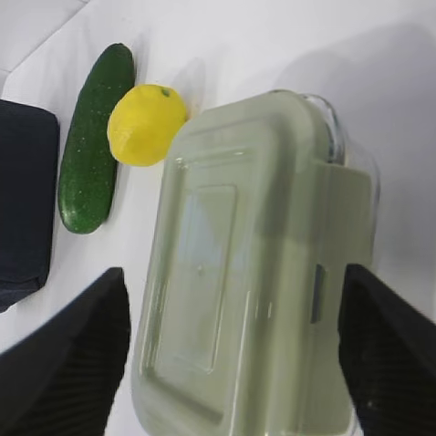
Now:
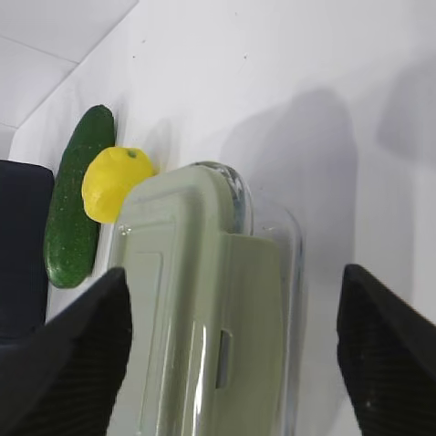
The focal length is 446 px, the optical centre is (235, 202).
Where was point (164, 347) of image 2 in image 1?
[246, 281]
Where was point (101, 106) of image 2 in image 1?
[120, 44]
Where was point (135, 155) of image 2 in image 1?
[168, 94]
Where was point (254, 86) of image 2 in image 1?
[313, 20]
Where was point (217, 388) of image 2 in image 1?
[312, 322]
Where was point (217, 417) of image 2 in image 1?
[311, 353]
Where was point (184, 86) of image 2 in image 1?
[223, 22]
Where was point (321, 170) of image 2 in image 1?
[400, 108]
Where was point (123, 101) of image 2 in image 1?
[143, 41]
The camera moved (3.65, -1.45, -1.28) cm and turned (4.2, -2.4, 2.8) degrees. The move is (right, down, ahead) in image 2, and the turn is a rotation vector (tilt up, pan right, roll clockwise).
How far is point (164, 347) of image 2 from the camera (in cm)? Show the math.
Match in image 1: (246, 281)
Lens distortion: small
With the camera's turn undone = (246, 281) rotated by (-4.2, 2.4, -2.8) degrees = (270, 314)
Shift in x = 270 − 164 = 106 px
Pixels from centre = 270 − 235 = 35 px
Depth = (focal length × move right − pixels from centre × move ahead) / shift = (446 × 3.65 − 35 × (-1.28)) / 106 = (1627.9 − (-44.8)) / 106 = 1672.7 / 106 = 15.8 cm
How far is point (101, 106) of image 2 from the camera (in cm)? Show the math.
Match in image 1: (120, 44)
Lens distortion: small
With the camera's turn undone = (120, 44) rotated by (-4.2, 2.4, -2.8) degrees = (136, 86)
Shift in x = 136 − 101 = 35 px
Pixels from centre = 136 − 235 = -99 px
Depth = (focal length × move right − pixels from centre × move ahead) / shift = (446 × 3.65 − (-99) × (-1.28)) / 35 = (1627.9 − 126.72) / 35 = 1501.18 / 35 = 42.9 cm
